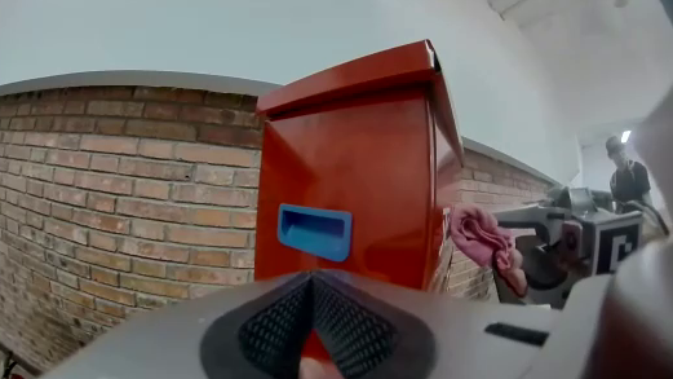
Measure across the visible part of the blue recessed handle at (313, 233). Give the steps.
Real span ≈ 3.8 cm
Edge pixels: (311, 253), (317, 208)
Apparent span = √((317 - 311)² + (253 - 208)²) = 45 px
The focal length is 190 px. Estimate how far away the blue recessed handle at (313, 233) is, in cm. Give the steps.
Depth = focal length × real span / apparent span = 190 × 3.8 / 45 = 16.0 cm
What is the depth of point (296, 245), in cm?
16.6
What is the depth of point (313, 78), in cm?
15.8
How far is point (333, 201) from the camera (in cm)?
14.7
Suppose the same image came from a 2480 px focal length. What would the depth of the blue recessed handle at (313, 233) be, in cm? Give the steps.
Depth = focal length × real span / apparent span = 2480 × 3.8 / 45 = 209.4 cm
